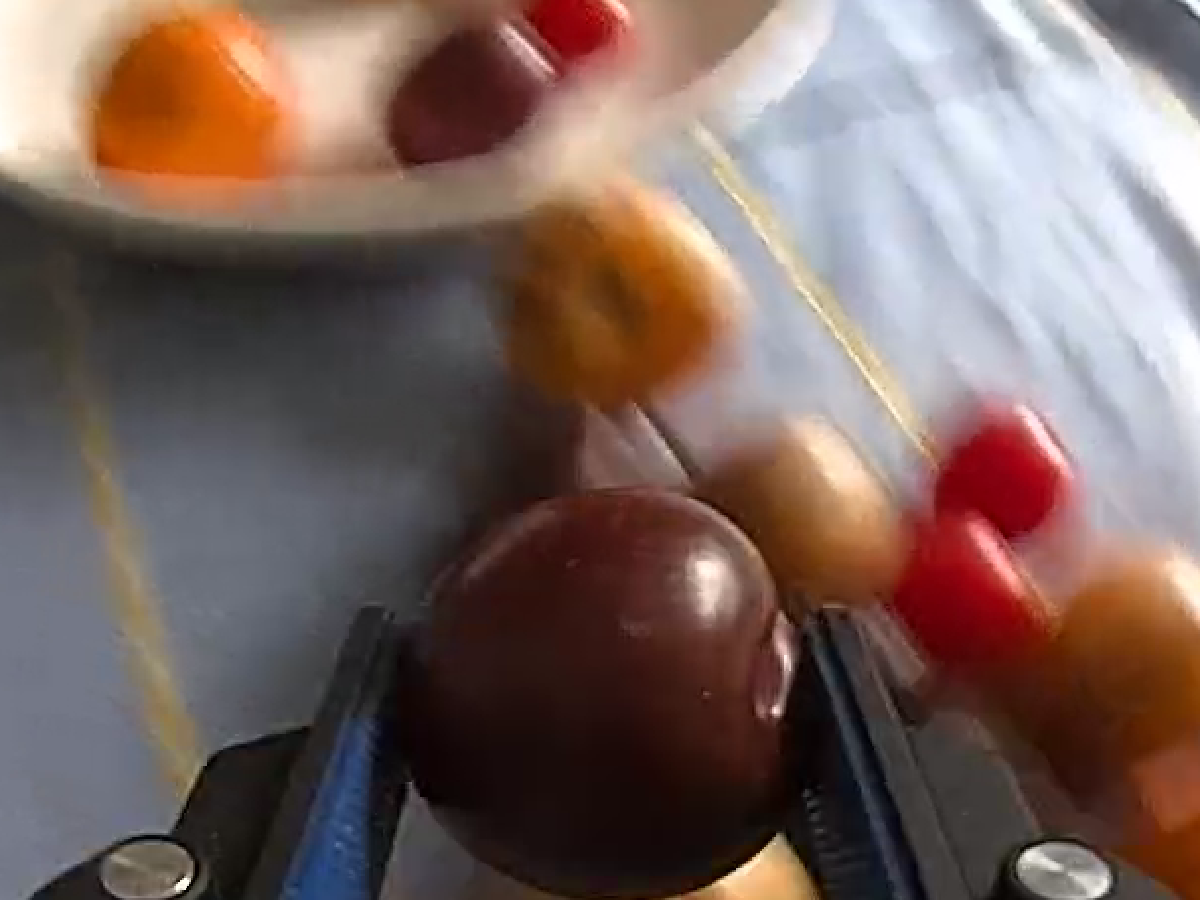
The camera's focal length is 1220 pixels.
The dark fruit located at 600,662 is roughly 37 millimetres across.
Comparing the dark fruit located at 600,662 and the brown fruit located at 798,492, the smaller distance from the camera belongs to the dark fruit.
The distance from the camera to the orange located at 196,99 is 232 millimetres.
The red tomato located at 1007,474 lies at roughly 215 millimetres from the camera.
